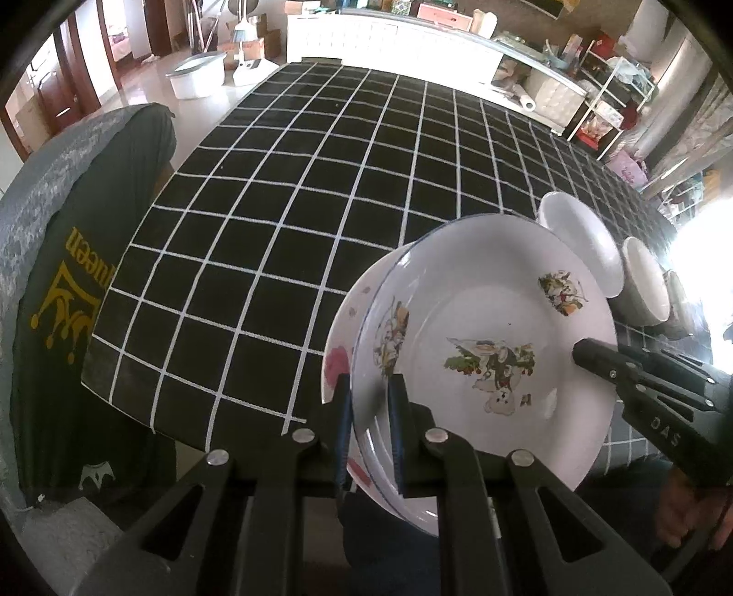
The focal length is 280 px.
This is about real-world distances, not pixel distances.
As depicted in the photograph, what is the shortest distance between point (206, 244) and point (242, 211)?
0.044m

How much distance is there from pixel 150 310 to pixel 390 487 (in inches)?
8.50

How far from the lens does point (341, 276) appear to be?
213mm

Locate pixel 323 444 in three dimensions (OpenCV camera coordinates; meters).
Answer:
(-0.014, 0.041, 0.076)

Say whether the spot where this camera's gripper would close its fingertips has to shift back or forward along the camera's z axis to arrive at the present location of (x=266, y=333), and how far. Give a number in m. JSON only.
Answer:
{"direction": "forward", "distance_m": 0.058}

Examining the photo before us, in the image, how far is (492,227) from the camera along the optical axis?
144mm

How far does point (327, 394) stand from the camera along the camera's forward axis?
0.133 metres

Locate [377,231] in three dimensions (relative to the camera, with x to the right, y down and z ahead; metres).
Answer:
(0.006, -0.064, 0.233)

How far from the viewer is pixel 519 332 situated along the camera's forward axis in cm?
15.7

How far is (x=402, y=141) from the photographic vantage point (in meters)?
0.288

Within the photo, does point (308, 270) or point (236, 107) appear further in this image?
point (236, 107)

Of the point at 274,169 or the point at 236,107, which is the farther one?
the point at 236,107

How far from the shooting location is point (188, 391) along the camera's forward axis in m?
0.163

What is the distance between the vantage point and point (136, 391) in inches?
6.02

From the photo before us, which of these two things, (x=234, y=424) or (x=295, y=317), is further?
(x=295, y=317)

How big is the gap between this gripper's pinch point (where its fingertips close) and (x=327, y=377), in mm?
22

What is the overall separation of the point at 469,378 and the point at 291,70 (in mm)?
529

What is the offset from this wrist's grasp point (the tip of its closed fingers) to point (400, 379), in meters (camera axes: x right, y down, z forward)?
(0.013, -0.005, -0.017)

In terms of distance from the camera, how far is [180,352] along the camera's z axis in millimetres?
172

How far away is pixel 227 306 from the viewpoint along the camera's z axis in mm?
190

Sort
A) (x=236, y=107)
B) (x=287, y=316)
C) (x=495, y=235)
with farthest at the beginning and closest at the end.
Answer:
(x=236, y=107) → (x=287, y=316) → (x=495, y=235)

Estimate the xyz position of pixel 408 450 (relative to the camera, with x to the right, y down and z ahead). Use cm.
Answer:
(1.1, 4.2, 7.5)

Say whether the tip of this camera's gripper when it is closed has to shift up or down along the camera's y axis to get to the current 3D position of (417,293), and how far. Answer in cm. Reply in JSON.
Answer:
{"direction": "up", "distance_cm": 4.2}

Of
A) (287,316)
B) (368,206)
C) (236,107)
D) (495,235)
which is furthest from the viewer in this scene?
(236,107)

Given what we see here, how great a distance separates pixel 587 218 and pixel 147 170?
28.36 inches

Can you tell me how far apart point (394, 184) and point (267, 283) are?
15.5cm
